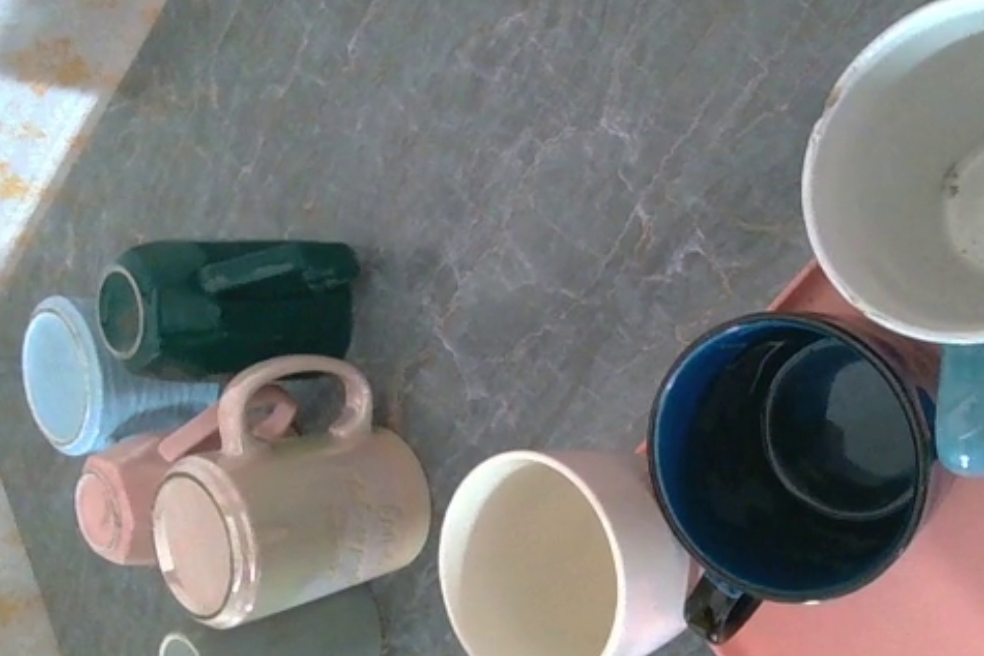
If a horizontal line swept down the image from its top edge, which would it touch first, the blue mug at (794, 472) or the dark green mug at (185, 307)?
the dark green mug
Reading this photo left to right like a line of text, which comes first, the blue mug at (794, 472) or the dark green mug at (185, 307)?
the dark green mug
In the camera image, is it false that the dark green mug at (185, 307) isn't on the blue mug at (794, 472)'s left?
yes
